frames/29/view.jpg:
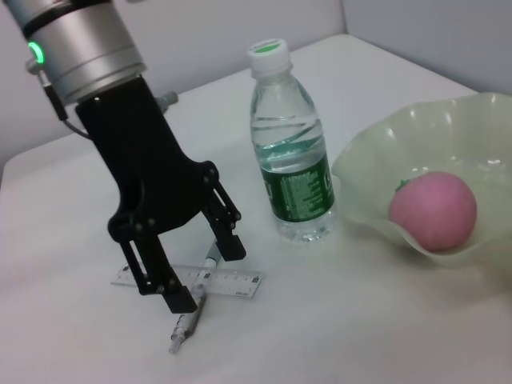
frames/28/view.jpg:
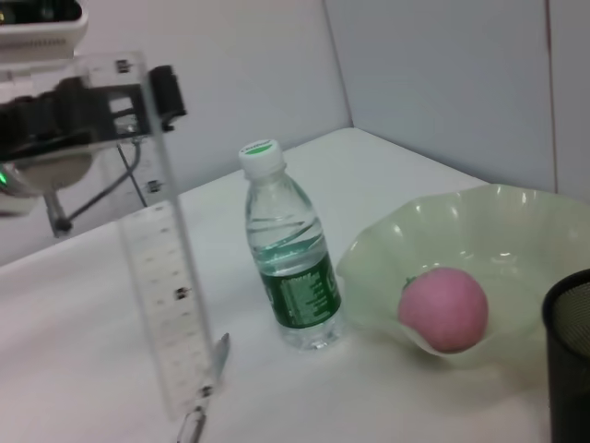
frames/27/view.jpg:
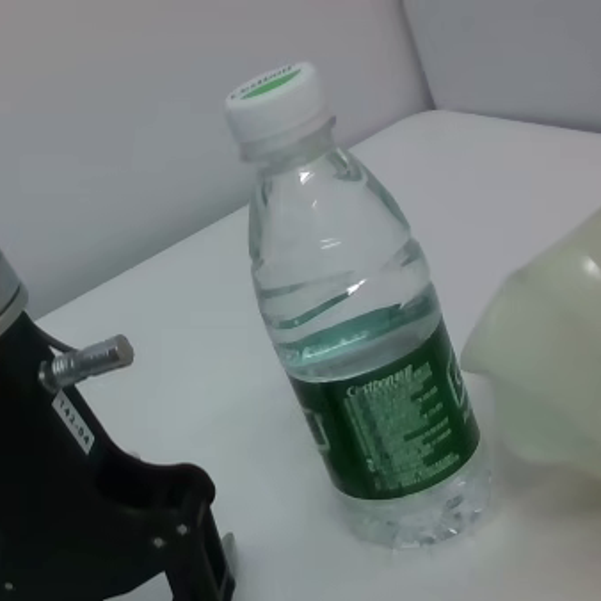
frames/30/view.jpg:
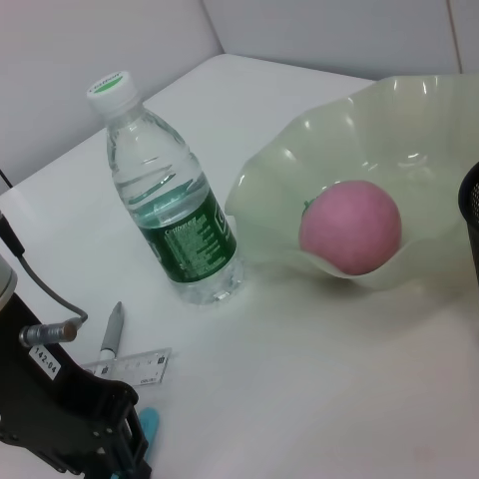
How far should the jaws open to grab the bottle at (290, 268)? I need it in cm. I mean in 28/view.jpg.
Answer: 5.8 centimeters.
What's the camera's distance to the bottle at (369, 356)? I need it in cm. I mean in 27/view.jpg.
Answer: 36.4 centimeters.
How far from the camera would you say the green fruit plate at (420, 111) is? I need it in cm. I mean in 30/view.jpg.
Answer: 46.4 centimeters.
